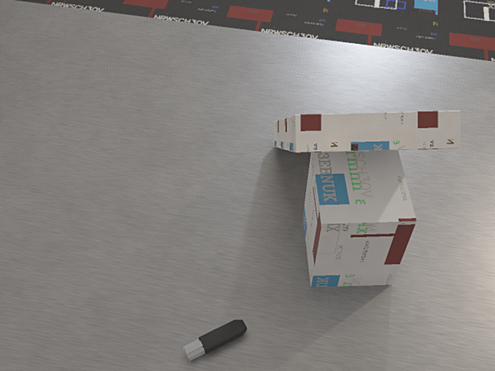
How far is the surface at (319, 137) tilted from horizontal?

43°

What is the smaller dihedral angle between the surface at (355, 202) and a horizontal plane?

0°

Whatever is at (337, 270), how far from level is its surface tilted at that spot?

90°

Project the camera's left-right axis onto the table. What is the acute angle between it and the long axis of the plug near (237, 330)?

28°

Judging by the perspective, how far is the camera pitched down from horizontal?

51°

